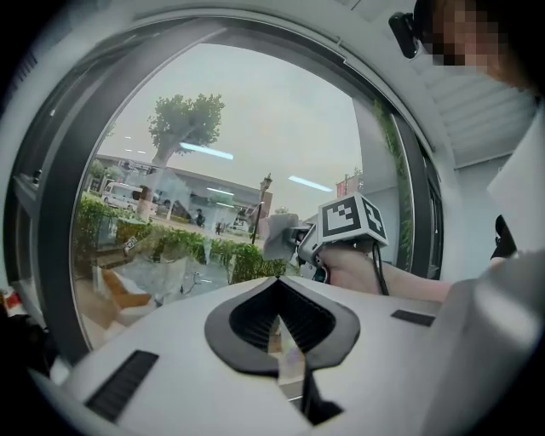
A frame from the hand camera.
Measure the spot at (x=282, y=246) to the spot seen at (x=278, y=234), straight line. Answer in a sentence. The straight-line distance between the spot at (x=282, y=246) and the spot seen at (x=278, y=234) is 0.028 m.
Tell me the distance from the viewpoint to the spot at (x=282, y=246). Answer in a sentence. The camera is separated from the spot at (x=282, y=246) by 0.280 m.
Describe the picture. A fisheye view past dark gripper jaws shows a person's arm with a marker-covered device in front of a large window, with a tree, hedges and parked vehicles outside.
Depth-wise, the spot seen at (x=278, y=234) or the spot at (x=348, y=256): which comes first? Answer in a sentence. Comparing how far the spot seen at (x=278, y=234) and the spot at (x=348, y=256) are from the camera, the nearer is the spot at (x=348, y=256).
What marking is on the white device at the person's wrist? It has black-and-white square marker patterns on its faces.
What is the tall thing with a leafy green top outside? It is a tree.
